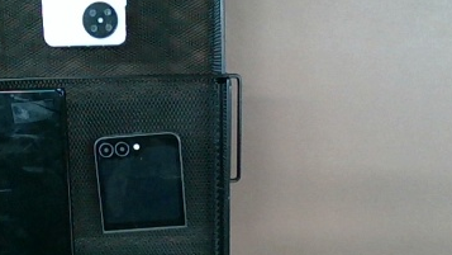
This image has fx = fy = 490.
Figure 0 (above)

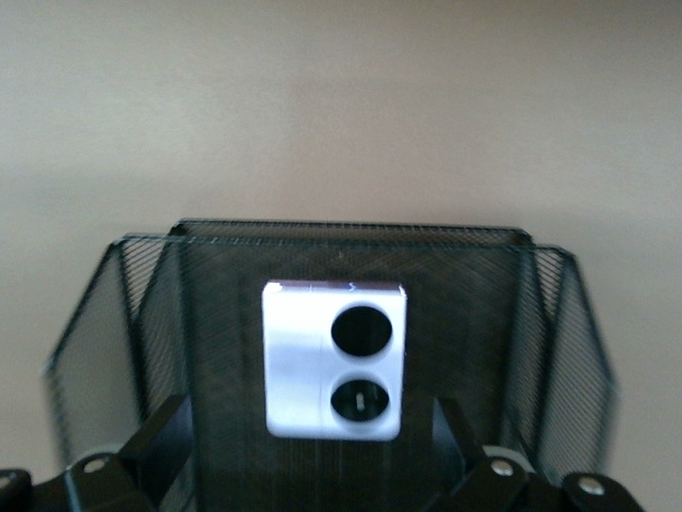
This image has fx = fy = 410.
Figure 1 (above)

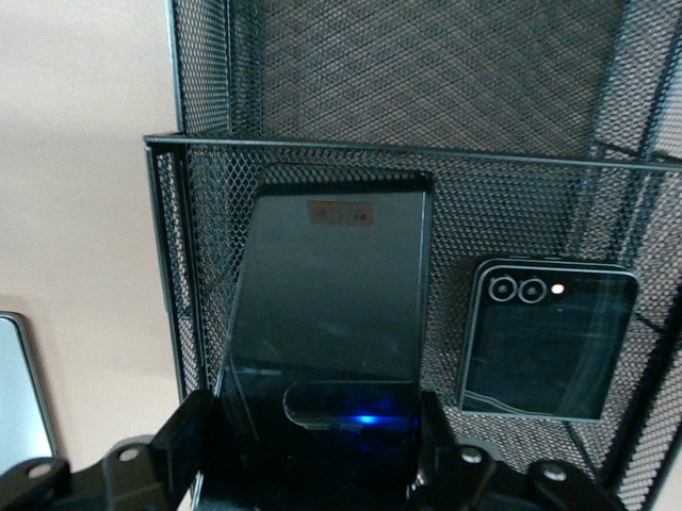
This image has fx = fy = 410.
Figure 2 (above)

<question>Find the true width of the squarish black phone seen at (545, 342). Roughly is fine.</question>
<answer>Maybe 3 in.</answer>
